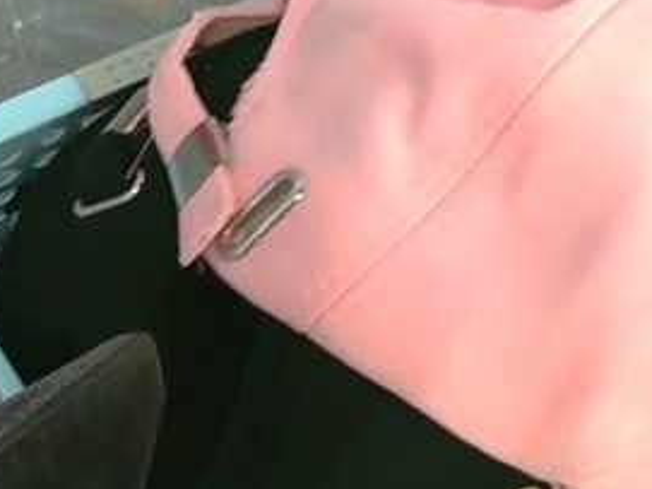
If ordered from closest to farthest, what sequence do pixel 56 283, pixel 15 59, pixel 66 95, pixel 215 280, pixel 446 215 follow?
1. pixel 446 215
2. pixel 215 280
3. pixel 56 283
4. pixel 66 95
5. pixel 15 59

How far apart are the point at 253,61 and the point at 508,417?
0.126m

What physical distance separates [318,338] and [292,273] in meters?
0.015

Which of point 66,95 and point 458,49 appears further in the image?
point 66,95

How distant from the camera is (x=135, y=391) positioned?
0.141 metres

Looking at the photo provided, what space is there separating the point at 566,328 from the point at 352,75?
0.072 meters

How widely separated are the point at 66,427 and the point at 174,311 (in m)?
0.121

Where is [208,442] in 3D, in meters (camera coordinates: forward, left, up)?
(0.233, 0.028, -0.048)

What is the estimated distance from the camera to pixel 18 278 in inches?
10.56

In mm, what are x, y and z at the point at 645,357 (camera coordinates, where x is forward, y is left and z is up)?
(206, -72, -26)

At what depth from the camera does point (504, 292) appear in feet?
0.626

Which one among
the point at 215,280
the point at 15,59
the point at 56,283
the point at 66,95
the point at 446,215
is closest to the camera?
the point at 446,215

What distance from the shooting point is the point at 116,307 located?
24.5 cm

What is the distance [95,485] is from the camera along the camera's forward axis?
12.4 centimetres

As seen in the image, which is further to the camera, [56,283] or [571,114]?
[56,283]

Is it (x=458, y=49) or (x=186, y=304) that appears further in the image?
(x=186, y=304)

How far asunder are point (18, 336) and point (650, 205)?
0.563 feet

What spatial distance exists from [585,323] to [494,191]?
0.035m

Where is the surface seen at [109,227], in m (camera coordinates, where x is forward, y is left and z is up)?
(0.250, 0.055, 0.004)

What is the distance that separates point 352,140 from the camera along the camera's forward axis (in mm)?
199

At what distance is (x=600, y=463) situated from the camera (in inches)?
8.27

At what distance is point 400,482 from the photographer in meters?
0.213

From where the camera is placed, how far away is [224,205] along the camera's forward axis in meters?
0.209
